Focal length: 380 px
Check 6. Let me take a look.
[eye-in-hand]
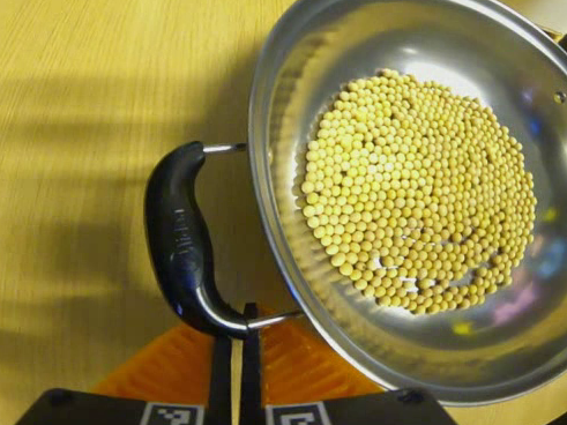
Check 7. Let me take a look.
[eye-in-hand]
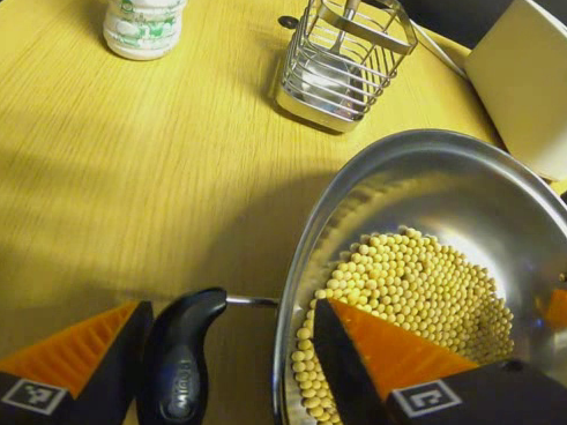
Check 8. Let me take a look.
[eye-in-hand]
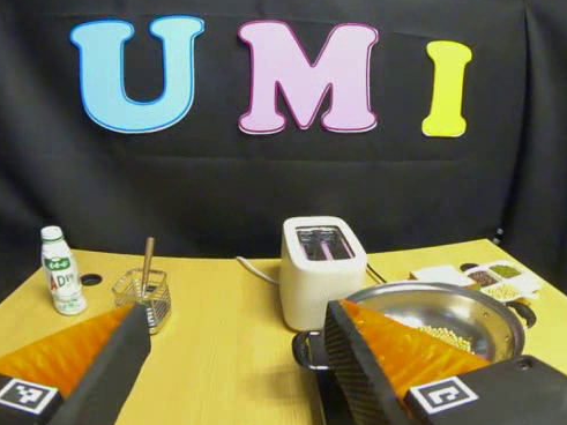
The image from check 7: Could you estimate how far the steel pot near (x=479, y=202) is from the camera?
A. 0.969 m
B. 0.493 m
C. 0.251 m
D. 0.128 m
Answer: C. 0.251 m
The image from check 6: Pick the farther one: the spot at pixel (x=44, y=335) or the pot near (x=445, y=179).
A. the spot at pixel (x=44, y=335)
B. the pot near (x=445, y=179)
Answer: B. the pot near (x=445, y=179)
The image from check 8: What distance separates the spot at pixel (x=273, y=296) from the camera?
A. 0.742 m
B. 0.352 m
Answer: A. 0.742 m
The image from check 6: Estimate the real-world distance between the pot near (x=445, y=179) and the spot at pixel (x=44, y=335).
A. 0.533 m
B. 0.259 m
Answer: B. 0.259 m
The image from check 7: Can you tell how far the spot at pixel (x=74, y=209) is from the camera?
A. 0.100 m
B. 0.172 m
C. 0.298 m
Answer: B. 0.172 m
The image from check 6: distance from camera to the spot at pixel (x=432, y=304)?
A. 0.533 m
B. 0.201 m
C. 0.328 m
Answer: B. 0.201 m
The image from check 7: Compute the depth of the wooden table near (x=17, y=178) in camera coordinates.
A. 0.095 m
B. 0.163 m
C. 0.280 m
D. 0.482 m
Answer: B. 0.163 m
